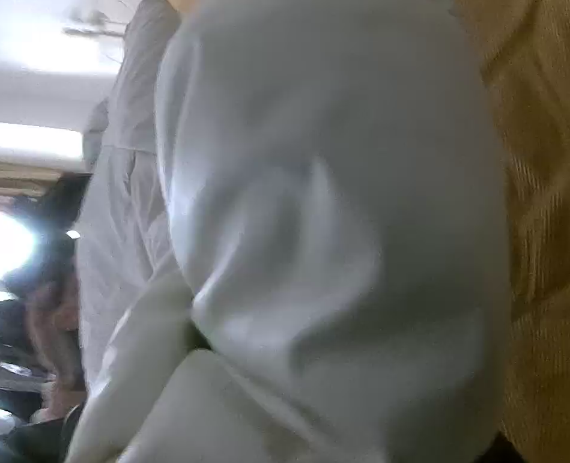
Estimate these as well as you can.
**The spot at pixel <24, 38> is how far from the camera?**
Around 1.50 meters.

**closer to camera: the spot at pixel <66, 20> or the spot at pixel <513, 191>?**
Pretty sure it's the spot at pixel <513, 191>.

**Depth estimate for the spot at pixel <60, 102>, please.**
1.92 meters from the camera.

**Is distance camera to the spot at pixel <101, 37> smaller than 3.9 meters? Return a boolean.**
True

